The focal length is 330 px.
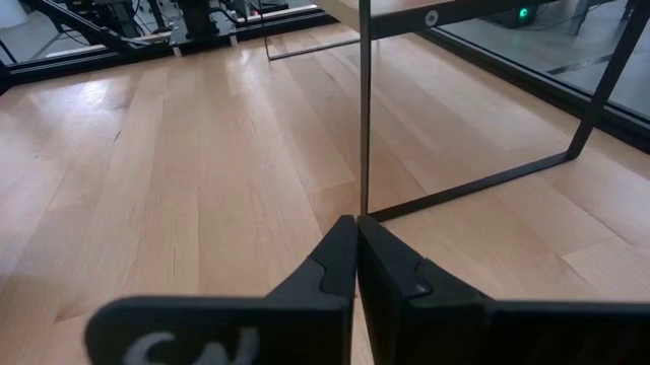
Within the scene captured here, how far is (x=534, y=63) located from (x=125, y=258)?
221.1 centimetres

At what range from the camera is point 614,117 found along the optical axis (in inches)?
12.13

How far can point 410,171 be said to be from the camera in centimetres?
29.4

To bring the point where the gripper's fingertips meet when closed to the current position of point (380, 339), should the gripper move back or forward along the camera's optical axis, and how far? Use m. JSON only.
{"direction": "back", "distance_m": 0.033}

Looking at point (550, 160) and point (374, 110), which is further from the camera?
point (374, 110)

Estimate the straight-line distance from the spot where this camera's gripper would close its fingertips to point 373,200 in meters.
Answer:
0.164

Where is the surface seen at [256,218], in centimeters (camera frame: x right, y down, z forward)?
(-5.7, 2.9, 26.9)

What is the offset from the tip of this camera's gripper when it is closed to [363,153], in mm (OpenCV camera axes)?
(14, -38, 109)

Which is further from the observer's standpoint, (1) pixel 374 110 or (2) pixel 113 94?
(2) pixel 113 94

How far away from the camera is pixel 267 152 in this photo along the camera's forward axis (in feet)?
1.116

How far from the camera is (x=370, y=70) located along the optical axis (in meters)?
0.181

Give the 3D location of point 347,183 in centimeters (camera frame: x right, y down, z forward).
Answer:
(1.9, 0.0, 29.1)

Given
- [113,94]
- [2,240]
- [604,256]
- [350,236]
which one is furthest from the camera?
[113,94]

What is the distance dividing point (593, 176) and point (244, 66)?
48.6 cm

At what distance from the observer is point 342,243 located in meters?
0.082

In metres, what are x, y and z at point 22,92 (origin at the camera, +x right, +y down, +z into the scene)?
(-0.523, -0.157, 0.560)

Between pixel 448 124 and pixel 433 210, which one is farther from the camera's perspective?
pixel 448 124

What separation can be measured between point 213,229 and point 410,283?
0.228 meters

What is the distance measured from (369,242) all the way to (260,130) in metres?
0.314

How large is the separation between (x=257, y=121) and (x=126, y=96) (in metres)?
0.251

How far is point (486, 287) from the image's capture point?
20.2cm

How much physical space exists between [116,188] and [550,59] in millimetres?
2234

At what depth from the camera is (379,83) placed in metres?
0.435

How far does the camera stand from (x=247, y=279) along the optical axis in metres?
0.225

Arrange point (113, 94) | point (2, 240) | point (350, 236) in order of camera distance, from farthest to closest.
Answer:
point (113, 94) → point (2, 240) → point (350, 236)

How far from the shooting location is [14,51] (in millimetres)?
670

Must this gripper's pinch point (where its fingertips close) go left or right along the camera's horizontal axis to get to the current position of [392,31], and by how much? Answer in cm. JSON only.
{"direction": "right", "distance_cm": 2.4}
